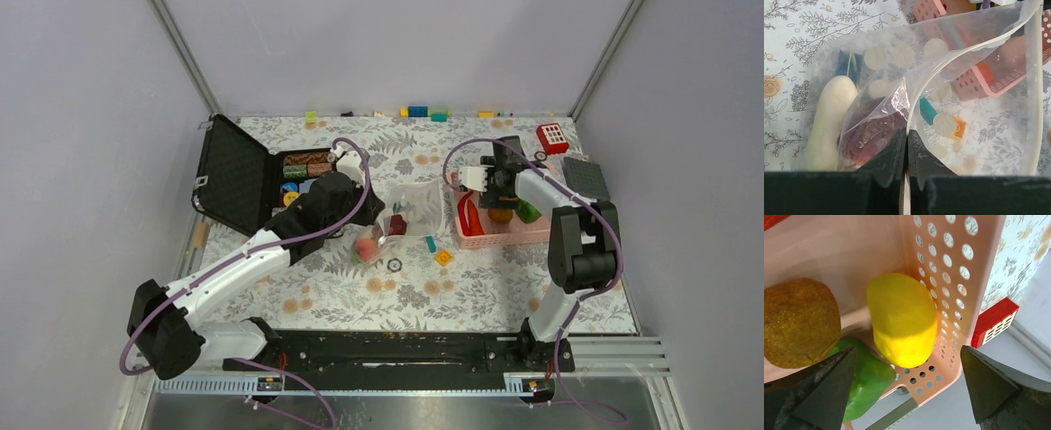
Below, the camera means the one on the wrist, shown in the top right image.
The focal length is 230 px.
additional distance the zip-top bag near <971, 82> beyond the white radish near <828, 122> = 80mm
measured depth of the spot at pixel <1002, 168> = 422mm
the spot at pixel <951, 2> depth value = 448mm
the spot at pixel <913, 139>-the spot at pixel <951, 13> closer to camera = the spot at pixel <913, 139>
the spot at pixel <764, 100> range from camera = 306mm
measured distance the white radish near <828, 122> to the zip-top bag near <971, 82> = 218mm
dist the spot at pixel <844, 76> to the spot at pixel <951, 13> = 260mm
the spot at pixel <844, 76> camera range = 304mm
